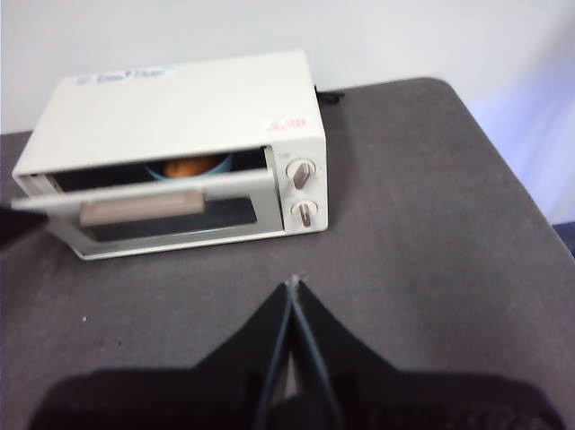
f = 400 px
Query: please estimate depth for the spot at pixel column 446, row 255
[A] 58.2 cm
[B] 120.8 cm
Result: [A]
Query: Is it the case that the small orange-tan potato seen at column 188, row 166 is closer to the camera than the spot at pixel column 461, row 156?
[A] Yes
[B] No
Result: [A]
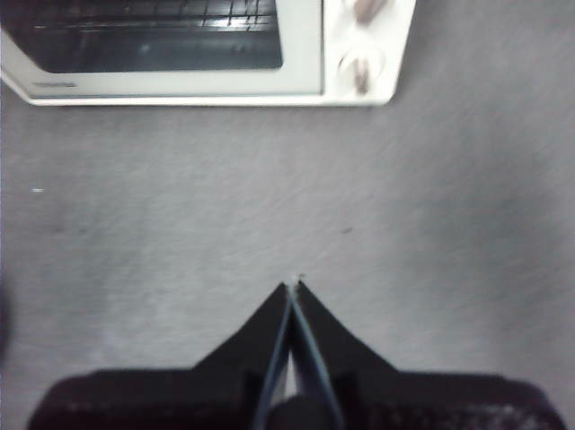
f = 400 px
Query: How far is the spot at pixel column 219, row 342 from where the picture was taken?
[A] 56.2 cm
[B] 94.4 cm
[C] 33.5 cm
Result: [C]
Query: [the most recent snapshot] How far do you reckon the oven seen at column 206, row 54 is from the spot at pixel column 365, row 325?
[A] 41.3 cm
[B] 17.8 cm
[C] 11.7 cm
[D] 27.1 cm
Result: [D]
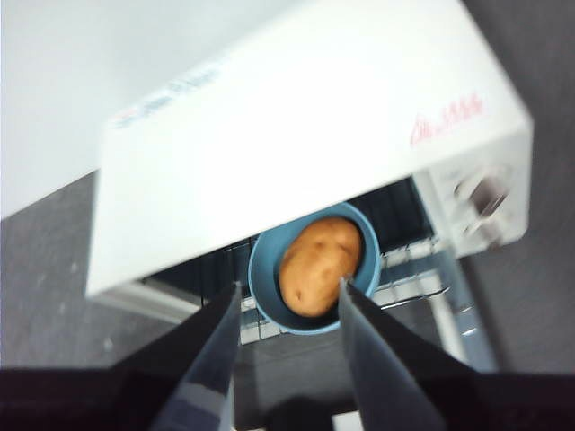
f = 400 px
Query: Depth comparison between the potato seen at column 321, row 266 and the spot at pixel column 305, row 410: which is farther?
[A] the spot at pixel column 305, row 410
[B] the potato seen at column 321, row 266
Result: [A]
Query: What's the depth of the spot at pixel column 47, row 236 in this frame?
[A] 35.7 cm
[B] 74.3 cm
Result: [B]
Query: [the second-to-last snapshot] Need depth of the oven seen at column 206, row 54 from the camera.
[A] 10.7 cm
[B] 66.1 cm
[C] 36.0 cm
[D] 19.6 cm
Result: [C]
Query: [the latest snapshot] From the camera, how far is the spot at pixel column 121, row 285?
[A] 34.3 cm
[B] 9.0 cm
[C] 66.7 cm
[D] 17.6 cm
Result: [A]
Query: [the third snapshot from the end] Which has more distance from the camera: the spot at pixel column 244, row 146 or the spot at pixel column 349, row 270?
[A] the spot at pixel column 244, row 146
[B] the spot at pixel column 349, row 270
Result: [B]
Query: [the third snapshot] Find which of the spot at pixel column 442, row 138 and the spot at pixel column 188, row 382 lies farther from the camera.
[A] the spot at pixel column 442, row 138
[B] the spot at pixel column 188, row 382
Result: [A]
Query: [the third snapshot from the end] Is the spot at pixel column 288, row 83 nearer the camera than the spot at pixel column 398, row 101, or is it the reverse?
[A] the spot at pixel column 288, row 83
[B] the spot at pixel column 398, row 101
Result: [A]
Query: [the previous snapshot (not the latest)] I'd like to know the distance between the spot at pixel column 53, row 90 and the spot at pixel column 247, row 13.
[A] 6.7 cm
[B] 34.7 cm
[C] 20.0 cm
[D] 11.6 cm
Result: [C]
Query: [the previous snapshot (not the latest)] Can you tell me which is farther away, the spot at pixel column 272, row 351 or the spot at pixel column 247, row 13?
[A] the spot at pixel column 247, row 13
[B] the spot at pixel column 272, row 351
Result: [A]
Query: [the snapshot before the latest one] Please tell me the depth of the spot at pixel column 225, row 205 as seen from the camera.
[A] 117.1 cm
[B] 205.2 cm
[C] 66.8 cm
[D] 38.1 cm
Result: [D]
